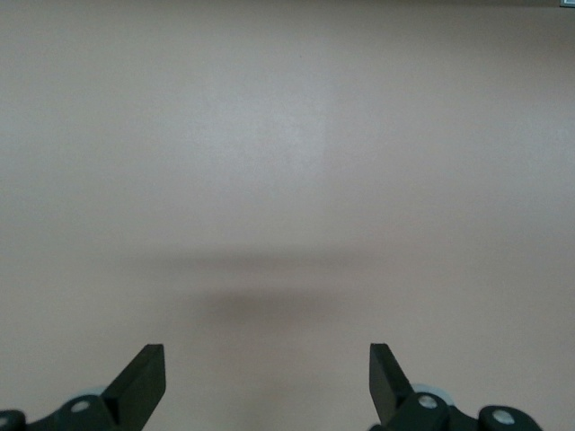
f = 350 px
Let me know the depth of the surface at x=217, y=126. (Unit: metres)
0.549

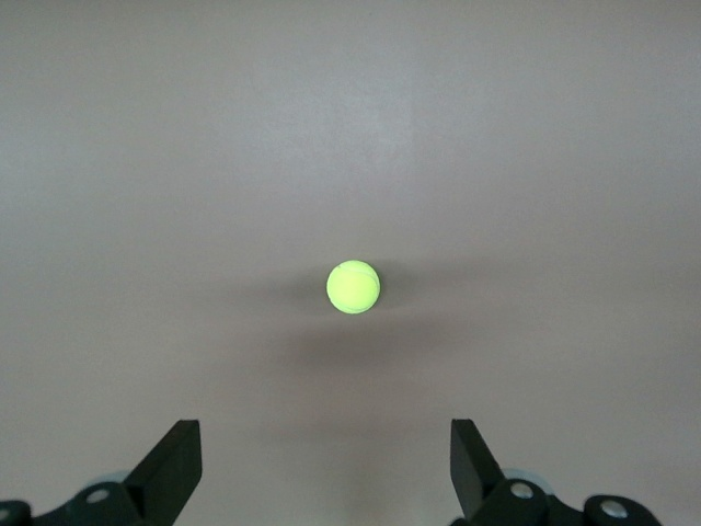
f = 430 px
Let me know the depth of the surface at x=100, y=368. (Unit: metres)
0.594

